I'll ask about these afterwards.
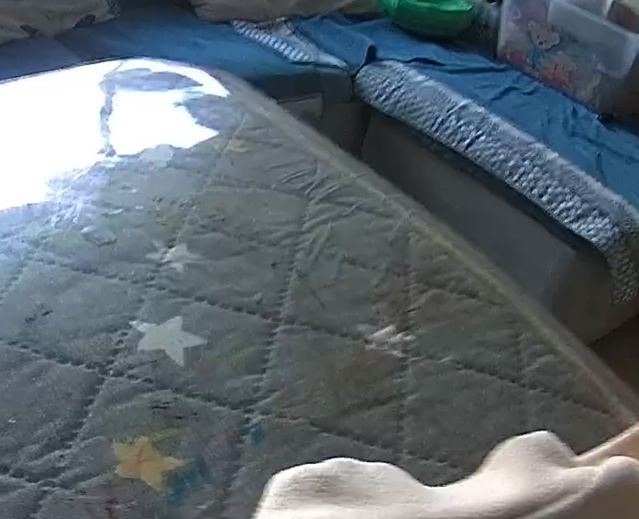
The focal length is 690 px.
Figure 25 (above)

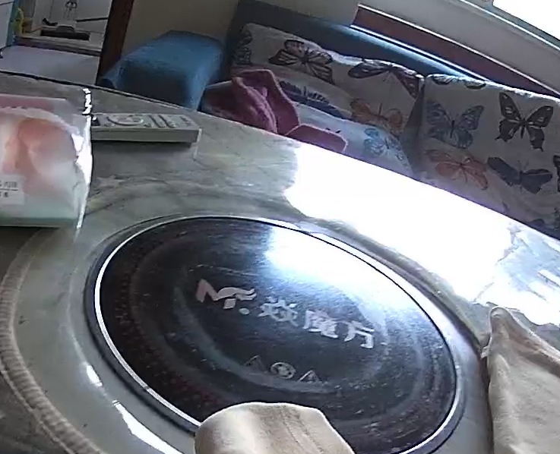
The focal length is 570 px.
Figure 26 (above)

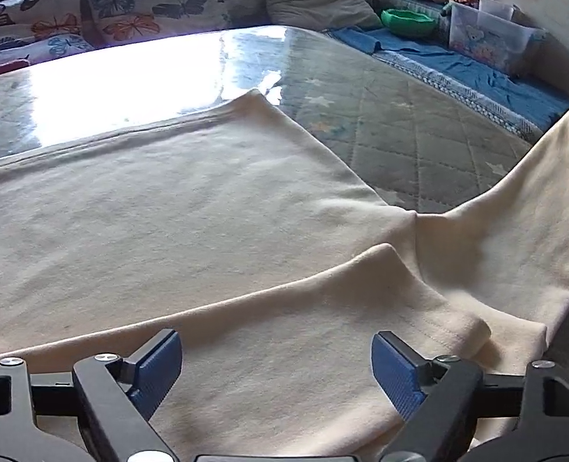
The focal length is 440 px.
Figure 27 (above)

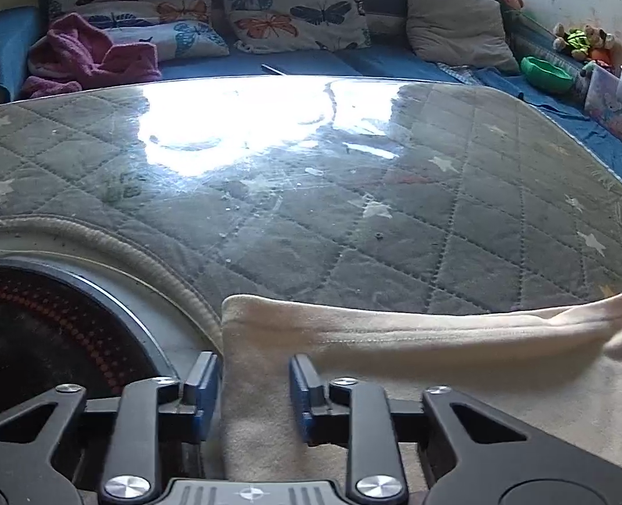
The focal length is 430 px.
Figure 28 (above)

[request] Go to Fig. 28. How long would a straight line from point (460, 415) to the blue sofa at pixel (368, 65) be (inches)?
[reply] Approximately 62.0 inches.
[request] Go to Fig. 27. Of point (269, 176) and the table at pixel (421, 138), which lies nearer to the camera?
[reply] Point (269, 176) is closer to the camera.
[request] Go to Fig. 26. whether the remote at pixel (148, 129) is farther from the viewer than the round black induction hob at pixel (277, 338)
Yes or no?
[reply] Yes.
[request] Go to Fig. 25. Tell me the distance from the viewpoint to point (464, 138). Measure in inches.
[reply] The depth is 55.9 inches.
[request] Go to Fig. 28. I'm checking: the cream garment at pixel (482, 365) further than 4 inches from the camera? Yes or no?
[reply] Yes.
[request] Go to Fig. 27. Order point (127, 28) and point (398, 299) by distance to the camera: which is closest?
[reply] Pretty sure it's point (398, 299).
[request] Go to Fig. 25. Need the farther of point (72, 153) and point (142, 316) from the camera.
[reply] Point (72, 153), by depth.
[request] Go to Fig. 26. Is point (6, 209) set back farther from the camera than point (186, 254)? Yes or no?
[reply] No.
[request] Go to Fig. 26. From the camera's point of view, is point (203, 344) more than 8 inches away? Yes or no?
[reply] Yes.
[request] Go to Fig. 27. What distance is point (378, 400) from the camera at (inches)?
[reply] Around 6.5 inches.
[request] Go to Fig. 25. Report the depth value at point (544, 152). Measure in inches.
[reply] Approximately 53.3 inches.
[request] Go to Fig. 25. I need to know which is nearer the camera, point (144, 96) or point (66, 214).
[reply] I'd say point (66, 214).
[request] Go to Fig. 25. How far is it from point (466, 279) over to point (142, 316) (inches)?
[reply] Somewhere around 6.2 inches.
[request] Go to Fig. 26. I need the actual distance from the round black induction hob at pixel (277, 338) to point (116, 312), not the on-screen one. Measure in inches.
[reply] approx 3.6 inches
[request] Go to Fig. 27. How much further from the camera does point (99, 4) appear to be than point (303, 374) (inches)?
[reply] Point (99, 4) is 51.1 inches farther back.
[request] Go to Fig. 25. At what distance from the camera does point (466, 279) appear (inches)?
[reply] The depth is 13.0 inches.
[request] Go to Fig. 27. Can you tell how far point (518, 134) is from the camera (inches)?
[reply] 49.3 inches.
